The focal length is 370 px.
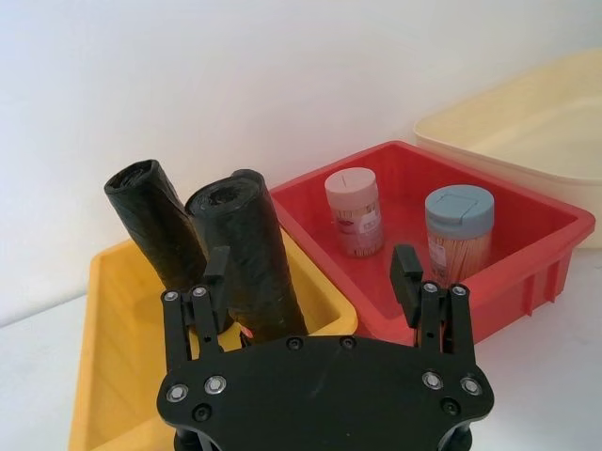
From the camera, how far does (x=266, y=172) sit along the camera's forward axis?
458 mm

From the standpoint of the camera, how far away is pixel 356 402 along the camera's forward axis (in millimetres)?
102

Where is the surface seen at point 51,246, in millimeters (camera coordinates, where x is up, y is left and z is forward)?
(-21, 265, 391)

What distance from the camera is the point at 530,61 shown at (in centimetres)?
59.9

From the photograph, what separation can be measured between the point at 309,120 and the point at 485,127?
28.4 centimetres

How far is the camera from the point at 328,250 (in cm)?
42.1

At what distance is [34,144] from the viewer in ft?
1.124

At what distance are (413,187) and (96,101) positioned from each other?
0.347m

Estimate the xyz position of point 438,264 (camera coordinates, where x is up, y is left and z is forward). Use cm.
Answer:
(-3.2, -11.8, 31.5)

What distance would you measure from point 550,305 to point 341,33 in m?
0.365

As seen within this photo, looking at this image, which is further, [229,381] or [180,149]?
[180,149]

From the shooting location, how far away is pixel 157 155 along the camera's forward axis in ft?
1.291

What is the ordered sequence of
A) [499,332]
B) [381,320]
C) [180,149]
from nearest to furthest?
[381,320], [499,332], [180,149]

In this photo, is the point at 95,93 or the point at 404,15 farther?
the point at 404,15

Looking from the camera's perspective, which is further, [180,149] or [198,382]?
[180,149]

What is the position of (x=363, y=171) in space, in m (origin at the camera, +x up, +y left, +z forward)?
(0.057, -0.065, 0.381)

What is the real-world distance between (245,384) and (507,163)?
1.053ft

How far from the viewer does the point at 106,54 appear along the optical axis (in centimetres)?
34.4

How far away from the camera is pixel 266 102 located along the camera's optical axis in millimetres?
429

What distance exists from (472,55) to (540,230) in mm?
364

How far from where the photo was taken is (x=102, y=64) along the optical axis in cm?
34.5

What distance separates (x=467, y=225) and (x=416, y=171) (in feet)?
0.495

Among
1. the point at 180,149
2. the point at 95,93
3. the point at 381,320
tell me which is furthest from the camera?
the point at 180,149
